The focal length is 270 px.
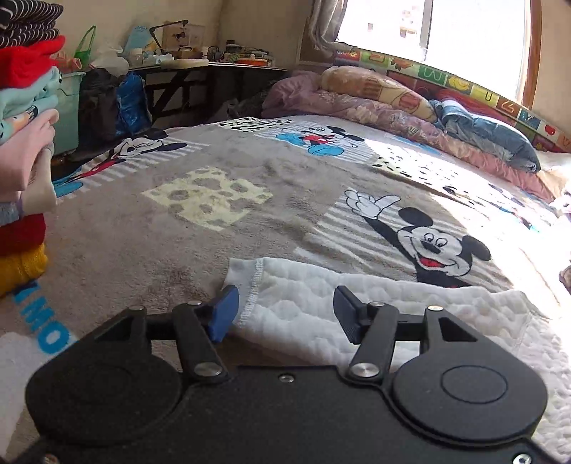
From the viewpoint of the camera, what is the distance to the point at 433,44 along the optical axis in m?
1.164

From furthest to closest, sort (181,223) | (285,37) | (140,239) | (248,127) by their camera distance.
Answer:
1. (285,37)
2. (248,127)
3. (181,223)
4. (140,239)

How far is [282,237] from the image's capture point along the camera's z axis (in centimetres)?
28.3

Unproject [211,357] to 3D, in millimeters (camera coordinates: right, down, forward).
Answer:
(-20, 34, 64)

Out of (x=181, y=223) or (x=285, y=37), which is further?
(x=285, y=37)

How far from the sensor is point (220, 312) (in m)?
0.100

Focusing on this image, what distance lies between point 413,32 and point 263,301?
1.804 m

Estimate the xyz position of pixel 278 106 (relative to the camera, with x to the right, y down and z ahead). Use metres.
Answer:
(-0.042, -0.609, 1.213)

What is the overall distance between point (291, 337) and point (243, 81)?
1.837m

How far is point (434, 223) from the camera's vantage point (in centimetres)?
38.1

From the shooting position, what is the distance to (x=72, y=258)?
0.195 metres

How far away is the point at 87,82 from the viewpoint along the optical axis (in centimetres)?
67.1

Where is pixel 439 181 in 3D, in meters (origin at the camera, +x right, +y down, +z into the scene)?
(0.391, -0.127, 0.598)

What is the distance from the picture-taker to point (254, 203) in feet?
1.116

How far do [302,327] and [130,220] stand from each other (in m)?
0.221

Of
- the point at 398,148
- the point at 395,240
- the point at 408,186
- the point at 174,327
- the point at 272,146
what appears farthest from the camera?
the point at 398,148

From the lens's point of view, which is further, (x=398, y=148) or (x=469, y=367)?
(x=398, y=148)

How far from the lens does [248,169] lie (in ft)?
1.435

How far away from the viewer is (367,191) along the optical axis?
0.447 metres

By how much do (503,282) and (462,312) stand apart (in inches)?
6.40

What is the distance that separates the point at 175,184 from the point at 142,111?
85.2cm

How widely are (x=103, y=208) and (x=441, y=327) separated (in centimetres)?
34.8
